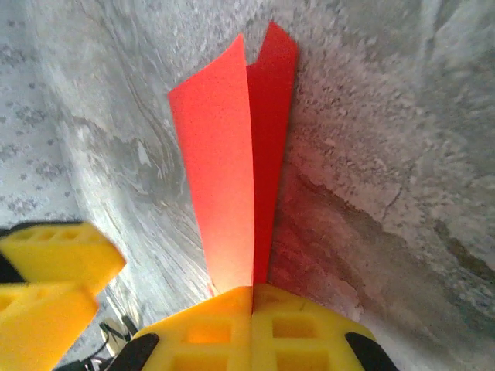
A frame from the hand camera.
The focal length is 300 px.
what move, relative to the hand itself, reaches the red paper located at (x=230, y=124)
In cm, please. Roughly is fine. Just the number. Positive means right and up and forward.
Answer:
-1, 5, 4
